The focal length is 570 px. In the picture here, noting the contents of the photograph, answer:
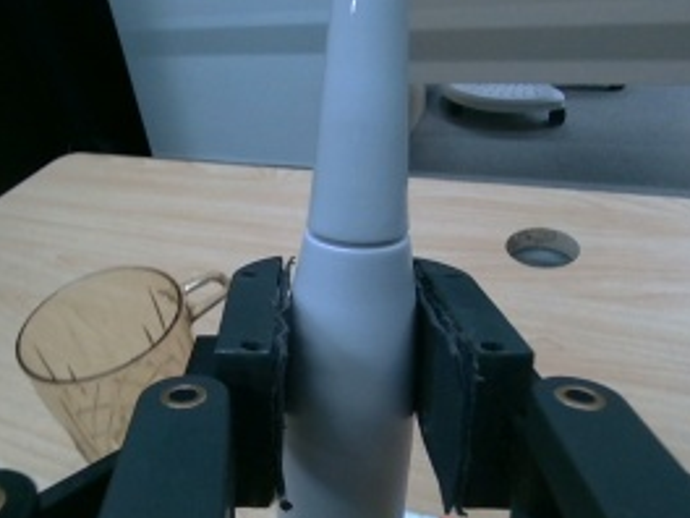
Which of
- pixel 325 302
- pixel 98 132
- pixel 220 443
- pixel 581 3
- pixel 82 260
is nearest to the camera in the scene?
pixel 220 443

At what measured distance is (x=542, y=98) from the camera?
6.120ft

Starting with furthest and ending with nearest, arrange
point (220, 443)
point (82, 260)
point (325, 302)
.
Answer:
point (82, 260), point (325, 302), point (220, 443)

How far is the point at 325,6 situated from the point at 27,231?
106.9 cm

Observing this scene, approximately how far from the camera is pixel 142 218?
1.715ft

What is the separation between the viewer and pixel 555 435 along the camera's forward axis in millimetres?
64

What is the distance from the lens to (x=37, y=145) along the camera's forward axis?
4.879ft

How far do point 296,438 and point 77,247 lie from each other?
1.517ft

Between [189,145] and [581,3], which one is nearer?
[581,3]

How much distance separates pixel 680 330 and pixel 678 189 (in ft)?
4.537

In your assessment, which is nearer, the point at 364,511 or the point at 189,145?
the point at 364,511

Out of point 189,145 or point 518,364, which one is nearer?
point 518,364

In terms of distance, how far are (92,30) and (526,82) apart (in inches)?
41.06

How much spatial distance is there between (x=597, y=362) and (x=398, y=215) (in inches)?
11.29

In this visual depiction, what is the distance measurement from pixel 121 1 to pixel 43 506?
1.751 meters

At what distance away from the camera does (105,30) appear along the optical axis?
1310 mm

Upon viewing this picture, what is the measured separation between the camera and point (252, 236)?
1.567 ft

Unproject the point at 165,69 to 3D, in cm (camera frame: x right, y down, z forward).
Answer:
(-52.3, -55.3, 162.6)

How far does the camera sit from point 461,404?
76 millimetres

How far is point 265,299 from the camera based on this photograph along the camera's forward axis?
0.088 metres

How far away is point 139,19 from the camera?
1.562 metres

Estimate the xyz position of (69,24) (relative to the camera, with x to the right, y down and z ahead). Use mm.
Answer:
(-667, -567, 1327)

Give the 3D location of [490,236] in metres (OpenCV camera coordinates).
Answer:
(0.109, -0.017, 0.442)
